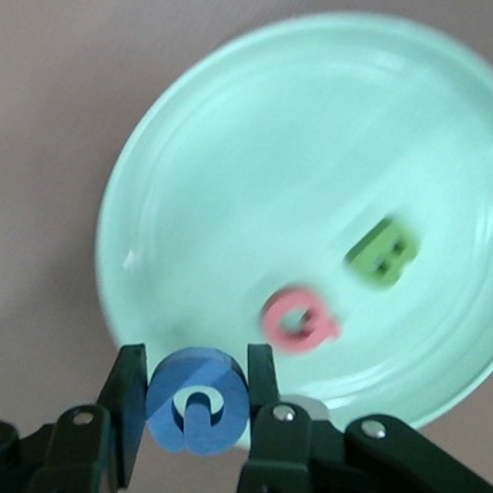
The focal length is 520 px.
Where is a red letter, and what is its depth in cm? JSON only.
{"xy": [300, 320], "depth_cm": 25.0}
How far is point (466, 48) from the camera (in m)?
0.230
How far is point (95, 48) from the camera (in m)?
0.219
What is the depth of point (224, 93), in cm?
22.0
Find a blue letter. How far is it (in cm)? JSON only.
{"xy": [196, 398], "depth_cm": 14.0}
